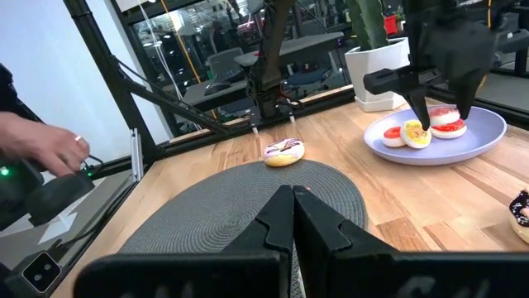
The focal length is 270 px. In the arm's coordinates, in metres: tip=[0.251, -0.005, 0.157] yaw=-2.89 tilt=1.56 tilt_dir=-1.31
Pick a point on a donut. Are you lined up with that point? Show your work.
Donut: at (283, 152)
Spot straight below the gripper: below the image
Error right in the image ≈ -0.024 m
Error up in the image ≈ 0.364 m
Image right, in the arm's axes = (cos(yaw), sin(yaw)) = (cos(-2.89), sin(-2.89)) = (-0.969, -0.249)
Image up, in the arm's axes = (-sin(yaw), cos(yaw)) = (0.249, -0.969)
Move = error right × image right + error up × image up = -0.024 × (-0.969, -0.249) + 0.364 × (0.249, -0.969) = (0.114, -0.347) m
New position = tip + move = (0.251, -0.005) + (0.114, -0.347) = (0.365, -0.352) m
Distance to move = √(0.114² + (-0.347)²) = 0.365 m
Lined up (within 0.02 m)? 0.365 ≥ 0.02, so no
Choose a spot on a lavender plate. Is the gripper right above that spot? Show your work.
Lavender plate: at (461, 145)
Spot straight below the gripper: below the image
Error right in the image ≈ 0.240 m
Error up in the image ≈ 0.282 m
Image right, in the arm's axes = (cos(yaw), sin(yaw)) = (cos(-2.89), sin(-2.89)) = (-0.969, -0.249)
Image up, in the arm's axes = (-sin(yaw), cos(yaw)) = (0.249, -0.969)
Move = error right × image right + error up × image up = 0.240 × (-0.969, -0.249) + 0.282 × (0.249, -0.969) = (-0.162, -0.333) m
New position = tip + move = (0.251, -0.005) + (-0.162, -0.333) = (0.089, -0.338) m
Distance to move = √((-0.162)² + (-0.333)²) = 0.370 m
Lined up (within 0.02 m)? 0.370 ≥ 0.02, so no
